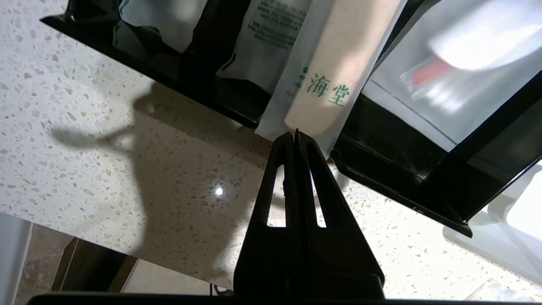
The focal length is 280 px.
Q1. The spot at (497, 79) — depth (meters)? Format: JSON
A1. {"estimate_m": 0.143}

Q2. Looking at this photo, is the spot at (465, 133) or the spot at (40, 173) farther from where the picture was taken? Format: JSON
A2. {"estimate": "spot at (40, 173)"}

Q3. Depth of the spot at (162, 134) from the viewer (meters)? Format: JSON
A3. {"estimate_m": 0.171}

Q4. what's the real distance the spot at (497, 79) to the spot at (187, 203)
Give it in meters. Format: JSON
A4. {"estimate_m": 0.198}

Q5. How far does the camera sit from the spot at (85, 132) (meters)? Format: JSON
A5. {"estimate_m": 0.169}

Q6. What is the distance between the camera and the spot at (187, 203) (meters)? Format: JSON
A6. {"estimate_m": 0.194}

Q7. What depth would a depth sensor at the camera report for the spot at (525, 98) (meters)? Format: JSON
A7. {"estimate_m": 0.144}

